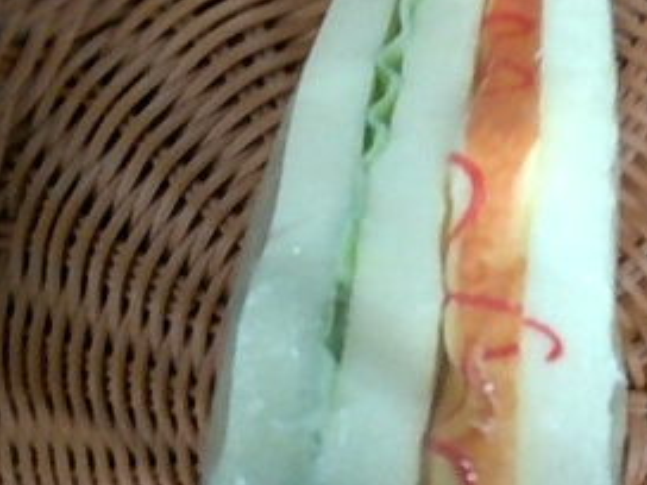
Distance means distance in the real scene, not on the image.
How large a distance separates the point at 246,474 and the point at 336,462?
1.1cm

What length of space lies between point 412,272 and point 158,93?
0.328ft

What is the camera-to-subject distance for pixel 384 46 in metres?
0.155

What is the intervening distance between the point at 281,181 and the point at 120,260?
8.3 centimetres

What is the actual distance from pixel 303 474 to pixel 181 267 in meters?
0.104

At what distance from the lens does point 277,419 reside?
11.7 cm

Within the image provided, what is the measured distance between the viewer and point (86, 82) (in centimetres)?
20.6

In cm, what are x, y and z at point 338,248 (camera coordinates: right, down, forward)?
(0.2, 0.1, 12.8)

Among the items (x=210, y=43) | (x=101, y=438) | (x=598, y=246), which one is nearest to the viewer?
(x=598, y=246)

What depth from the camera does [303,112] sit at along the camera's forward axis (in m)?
0.148

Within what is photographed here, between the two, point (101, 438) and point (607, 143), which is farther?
point (101, 438)

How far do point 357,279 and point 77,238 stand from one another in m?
0.106

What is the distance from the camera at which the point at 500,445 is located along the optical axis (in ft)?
0.361

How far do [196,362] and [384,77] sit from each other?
0.090 meters

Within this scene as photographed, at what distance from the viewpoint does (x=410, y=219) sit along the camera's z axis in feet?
0.421

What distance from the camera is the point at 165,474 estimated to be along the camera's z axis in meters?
0.219

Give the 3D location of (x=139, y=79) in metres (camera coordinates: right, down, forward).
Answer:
(-0.037, -0.034, 0.206)

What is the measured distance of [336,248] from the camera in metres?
0.128

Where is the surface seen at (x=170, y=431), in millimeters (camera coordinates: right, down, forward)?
(-34, 43, 217)

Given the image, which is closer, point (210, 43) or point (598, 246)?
point (598, 246)

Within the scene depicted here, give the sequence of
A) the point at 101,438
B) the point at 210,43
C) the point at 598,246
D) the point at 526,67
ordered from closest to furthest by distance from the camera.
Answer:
the point at 598,246
the point at 526,67
the point at 210,43
the point at 101,438

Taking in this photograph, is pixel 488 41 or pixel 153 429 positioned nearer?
pixel 488 41

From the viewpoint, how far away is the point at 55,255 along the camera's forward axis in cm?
21.4
